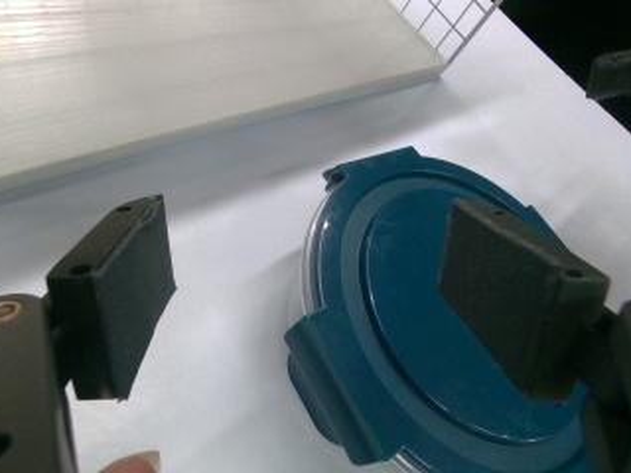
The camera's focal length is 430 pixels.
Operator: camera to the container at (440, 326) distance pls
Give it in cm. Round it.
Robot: 16
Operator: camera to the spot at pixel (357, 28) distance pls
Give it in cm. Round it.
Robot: 36
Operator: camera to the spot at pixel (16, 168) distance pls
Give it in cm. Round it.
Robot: 18
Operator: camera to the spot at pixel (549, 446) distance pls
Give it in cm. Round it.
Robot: 16
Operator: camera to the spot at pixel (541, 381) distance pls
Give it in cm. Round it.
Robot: 8
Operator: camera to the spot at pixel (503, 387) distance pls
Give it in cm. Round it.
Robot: 16
